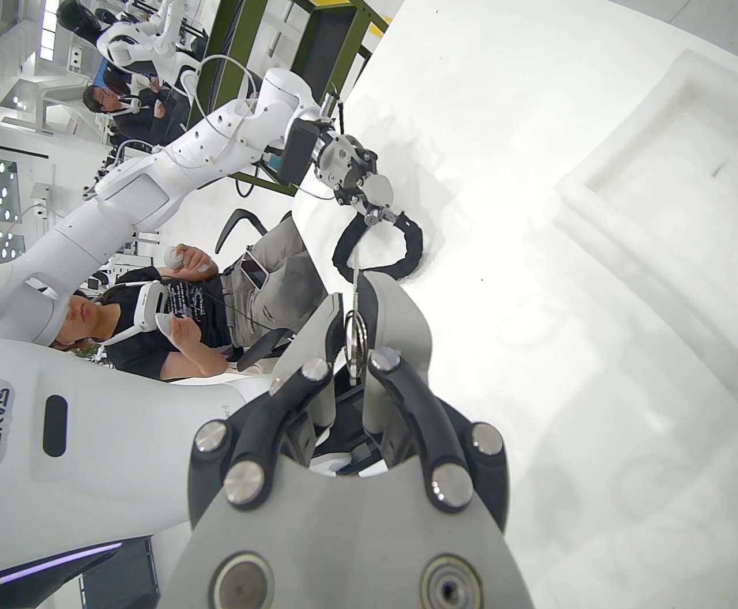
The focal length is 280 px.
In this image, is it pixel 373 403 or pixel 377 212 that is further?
pixel 377 212

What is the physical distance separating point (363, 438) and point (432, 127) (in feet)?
2.829

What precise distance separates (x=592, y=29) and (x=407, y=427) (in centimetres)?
47.6

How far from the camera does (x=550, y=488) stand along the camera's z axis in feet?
0.961

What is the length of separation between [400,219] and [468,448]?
383mm

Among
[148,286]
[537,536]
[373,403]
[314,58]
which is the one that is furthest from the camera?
[314,58]

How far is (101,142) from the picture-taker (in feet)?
13.129

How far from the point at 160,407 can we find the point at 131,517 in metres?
0.136

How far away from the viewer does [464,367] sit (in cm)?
37.9

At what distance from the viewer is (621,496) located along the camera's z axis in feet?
0.806

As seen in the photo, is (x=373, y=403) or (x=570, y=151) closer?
(x=373, y=403)

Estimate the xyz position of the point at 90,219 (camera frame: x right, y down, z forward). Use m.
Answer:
(-0.420, -0.118, 0.410)

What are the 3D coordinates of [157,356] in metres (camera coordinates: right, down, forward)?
(-0.603, 0.186, 0.811)

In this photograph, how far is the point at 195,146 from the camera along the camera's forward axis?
0.416 metres

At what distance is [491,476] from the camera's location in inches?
2.46

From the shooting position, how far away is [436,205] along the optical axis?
0.426 m

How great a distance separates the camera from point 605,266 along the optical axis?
0.892ft
